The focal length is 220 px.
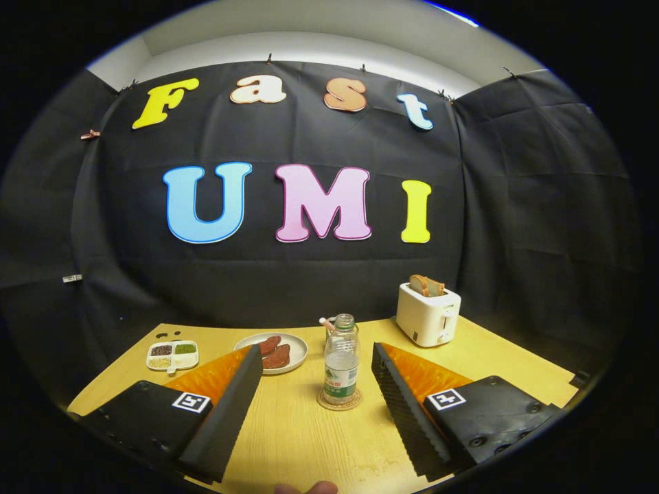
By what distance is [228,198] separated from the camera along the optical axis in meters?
0.67

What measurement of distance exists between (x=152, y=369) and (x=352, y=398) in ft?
1.60

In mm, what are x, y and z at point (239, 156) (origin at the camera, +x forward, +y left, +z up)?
(674, 304, 361)

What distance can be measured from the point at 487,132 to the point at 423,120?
368mm

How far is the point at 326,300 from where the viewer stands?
2.535 feet

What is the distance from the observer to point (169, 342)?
1.562 feet

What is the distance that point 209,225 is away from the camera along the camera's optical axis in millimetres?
650

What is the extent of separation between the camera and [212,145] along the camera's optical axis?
2.107 feet

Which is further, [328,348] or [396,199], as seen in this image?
[396,199]

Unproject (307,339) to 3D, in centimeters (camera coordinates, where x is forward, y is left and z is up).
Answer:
(61.1, 6.5, -31.3)

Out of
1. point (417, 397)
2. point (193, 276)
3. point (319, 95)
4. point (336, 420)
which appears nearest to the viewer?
point (417, 397)

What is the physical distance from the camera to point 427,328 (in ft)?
1.68

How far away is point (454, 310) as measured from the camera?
0.51 m

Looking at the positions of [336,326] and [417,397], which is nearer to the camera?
[417,397]

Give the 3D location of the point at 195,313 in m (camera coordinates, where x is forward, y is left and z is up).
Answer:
(0.652, 0.465, -0.264)

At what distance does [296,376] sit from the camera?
41.2 centimetres

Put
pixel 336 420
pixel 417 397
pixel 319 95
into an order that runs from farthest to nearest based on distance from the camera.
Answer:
pixel 319 95 > pixel 336 420 > pixel 417 397

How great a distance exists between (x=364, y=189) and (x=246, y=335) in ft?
2.31

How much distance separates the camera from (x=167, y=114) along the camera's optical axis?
57.1cm

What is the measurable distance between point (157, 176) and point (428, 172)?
109.7 cm

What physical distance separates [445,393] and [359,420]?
13.46 inches

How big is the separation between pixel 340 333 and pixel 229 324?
54.1 centimetres
